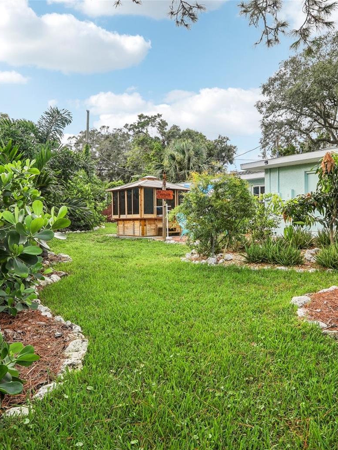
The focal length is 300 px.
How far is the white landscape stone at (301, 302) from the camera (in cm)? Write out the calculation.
Endpoints: (290, 302), (310, 299)
Actual size ≈ 23.0 cm
Size in the image = sqrt((310 - 290)^2 + (302 - 299)^2) = 20 px
Distance from the camera = focal length * actual size / size in the image = 300 * 23.0 / 20 = 345.0 cm
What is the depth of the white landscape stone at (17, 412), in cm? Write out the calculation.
Endpoints: (4, 413), (29, 410)
Actual size ≈ 13.1 cm
Size in the image = sqrt((29 - 4)^2 + (413 - 410)^2) = 25 px
Distance from the camera = focal length * actual size / size in the image = 300 * 13.1 / 25 = 157.2 cm
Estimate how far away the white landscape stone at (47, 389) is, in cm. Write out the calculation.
Endpoints: (34, 399), (55, 382)
Actual size ≈ 16.0 cm
Size in the image = sqrt((55 - 34)^2 + (399 - 382)^2) = 27 px
Distance from the camera = focal length * actual size / size in the image = 300 * 16.0 / 27 = 177.8 cm
